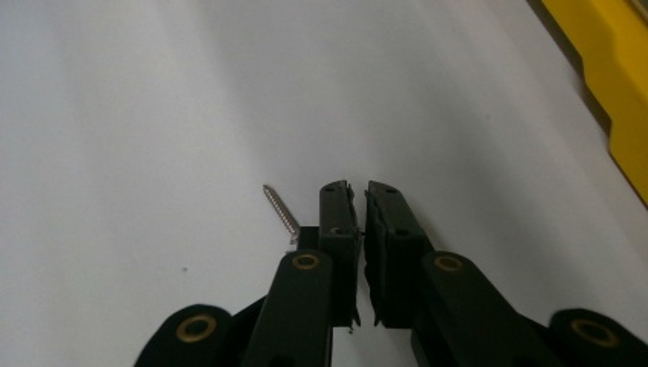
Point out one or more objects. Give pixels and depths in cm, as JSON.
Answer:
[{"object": "small silver screw", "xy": [278, 211], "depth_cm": 12.0}]

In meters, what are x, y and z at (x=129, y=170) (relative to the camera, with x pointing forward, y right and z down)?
(0.128, -0.075, -0.005)

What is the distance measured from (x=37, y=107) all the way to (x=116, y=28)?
47 millimetres

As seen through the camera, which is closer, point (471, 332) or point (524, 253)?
point (471, 332)

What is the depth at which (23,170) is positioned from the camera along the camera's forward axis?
0.130 metres

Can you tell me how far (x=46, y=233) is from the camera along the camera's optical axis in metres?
0.123

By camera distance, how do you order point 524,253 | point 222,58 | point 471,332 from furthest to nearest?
point 222,58
point 524,253
point 471,332

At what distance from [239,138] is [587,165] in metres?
0.128

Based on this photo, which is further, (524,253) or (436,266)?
(524,253)

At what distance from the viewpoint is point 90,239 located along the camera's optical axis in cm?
12.2

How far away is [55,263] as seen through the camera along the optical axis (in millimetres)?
120

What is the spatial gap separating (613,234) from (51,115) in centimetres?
21.7

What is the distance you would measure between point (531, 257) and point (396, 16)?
10.7 centimetres

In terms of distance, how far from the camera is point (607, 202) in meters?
0.114

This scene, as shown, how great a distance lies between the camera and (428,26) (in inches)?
5.39

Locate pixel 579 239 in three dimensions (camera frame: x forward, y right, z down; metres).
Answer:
(0.112, 0.087, 0.019)

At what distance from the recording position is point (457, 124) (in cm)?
12.5

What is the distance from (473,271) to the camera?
0.065 m
